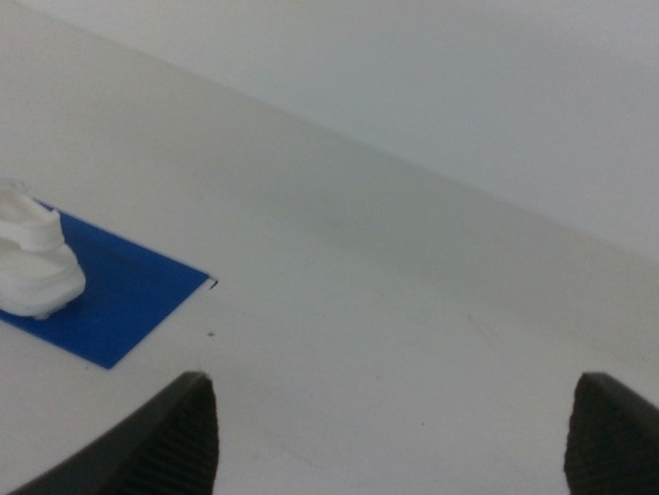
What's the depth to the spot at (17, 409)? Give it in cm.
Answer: approximately 29.9 centimetres
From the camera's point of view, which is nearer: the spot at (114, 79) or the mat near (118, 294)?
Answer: the mat near (118, 294)
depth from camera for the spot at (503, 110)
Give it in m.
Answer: approximately 0.584 metres
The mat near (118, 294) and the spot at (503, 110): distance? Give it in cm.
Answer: approximately 38.9 centimetres
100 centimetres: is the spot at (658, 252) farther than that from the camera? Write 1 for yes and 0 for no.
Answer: 0
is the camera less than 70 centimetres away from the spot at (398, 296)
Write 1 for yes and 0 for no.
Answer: 1
